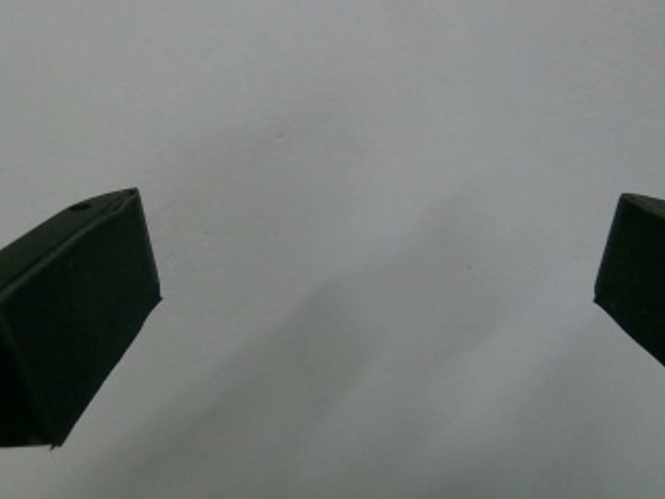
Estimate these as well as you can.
Q: Guess how far the spot at [171, 348] is from the lens. Measure in centimetres. Round it.
A: ~14 cm.
Q: Please report the distance between the lens and the spot at [318, 65]. Measure in centimetres. Round it.
A: ~19 cm.
Q: Under 30 cm from the camera, the spot at [387, 73]?
A: Yes.
